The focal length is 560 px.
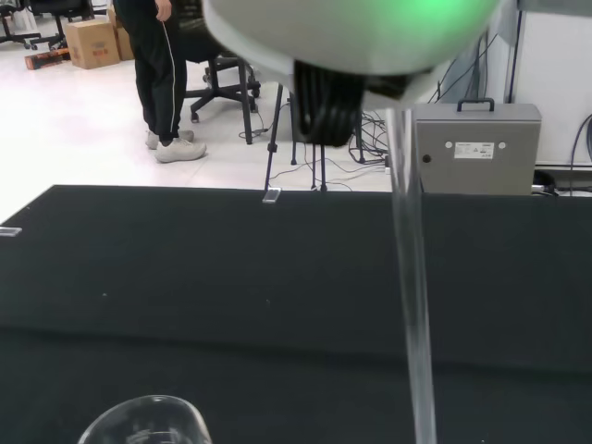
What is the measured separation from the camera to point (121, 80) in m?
4.591

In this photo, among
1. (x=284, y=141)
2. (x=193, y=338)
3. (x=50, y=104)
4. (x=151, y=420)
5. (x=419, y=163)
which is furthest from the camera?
(x=50, y=104)

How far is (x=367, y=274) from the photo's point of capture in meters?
0.603

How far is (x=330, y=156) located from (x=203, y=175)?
26.35 inches

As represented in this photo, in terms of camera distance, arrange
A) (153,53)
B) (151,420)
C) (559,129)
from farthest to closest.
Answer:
(153,53) → (559,129) → (151,420)

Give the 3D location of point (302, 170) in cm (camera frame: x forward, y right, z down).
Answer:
(277.8, 1.6, -25.9)

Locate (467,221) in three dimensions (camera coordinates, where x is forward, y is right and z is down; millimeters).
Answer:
(693, 206, -2)

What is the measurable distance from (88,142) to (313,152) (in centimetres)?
135.3

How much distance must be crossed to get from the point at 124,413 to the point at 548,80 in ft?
7.880

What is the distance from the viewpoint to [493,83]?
2.500 m

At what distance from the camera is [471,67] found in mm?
2579

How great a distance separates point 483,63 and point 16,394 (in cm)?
251.4

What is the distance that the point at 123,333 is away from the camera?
1.765 ft

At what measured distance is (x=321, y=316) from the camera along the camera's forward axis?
1.778 feet

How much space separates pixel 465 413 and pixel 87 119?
368.4 centimetres

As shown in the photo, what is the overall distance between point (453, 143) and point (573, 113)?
0.613 m

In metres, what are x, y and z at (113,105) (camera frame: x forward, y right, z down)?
(3.949, -1.287, -0.815)

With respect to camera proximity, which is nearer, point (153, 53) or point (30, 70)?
point (153, 53)

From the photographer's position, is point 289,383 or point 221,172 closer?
point 289,383

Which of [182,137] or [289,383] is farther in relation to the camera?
[182,137]

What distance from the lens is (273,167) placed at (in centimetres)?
282.9

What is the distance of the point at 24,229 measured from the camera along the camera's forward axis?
2.435 feet

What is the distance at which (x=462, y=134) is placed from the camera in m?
2.132
